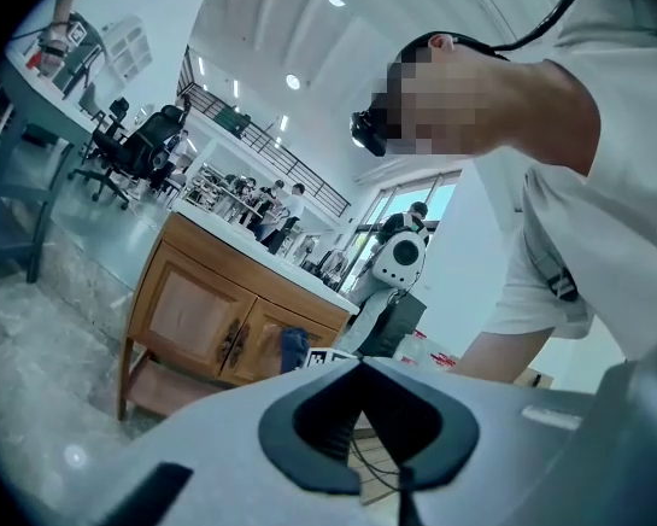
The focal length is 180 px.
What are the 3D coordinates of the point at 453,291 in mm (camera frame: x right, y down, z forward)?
(1789, 404, 2214)

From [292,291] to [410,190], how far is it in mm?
5796

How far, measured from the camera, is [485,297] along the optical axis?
5.892 ft

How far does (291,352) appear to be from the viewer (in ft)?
1.535

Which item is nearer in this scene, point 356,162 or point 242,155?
point 242,155

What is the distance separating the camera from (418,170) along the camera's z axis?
15.162 ft

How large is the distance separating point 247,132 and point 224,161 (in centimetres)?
130.1

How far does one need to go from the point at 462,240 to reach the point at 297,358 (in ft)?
10.106

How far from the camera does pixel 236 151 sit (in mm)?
5330

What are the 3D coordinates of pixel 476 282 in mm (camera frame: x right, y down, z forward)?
(2003, 262, 1976)

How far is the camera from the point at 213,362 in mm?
441

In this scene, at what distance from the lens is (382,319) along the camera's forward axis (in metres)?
1.911

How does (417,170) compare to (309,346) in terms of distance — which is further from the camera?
(417,170)

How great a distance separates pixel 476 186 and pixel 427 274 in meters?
2.059

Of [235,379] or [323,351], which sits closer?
[323,351]

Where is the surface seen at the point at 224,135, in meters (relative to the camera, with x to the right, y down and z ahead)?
(-3.559, -4.220, 5.080)

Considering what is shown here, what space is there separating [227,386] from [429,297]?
277.4 centimetres

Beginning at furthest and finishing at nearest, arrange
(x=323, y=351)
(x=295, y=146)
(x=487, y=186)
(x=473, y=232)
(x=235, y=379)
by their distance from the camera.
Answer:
(x=295, y=146)
(x=473, y=232)
(x=487, y=186)
(x=235, y=379)
(x=323, y=351)

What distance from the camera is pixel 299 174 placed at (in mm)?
6396

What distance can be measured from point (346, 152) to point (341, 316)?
777.8 centimetres

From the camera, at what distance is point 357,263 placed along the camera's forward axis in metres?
5.183

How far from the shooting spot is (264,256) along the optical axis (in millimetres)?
467

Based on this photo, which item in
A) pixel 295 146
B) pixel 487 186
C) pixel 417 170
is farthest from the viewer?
pixel 295 146
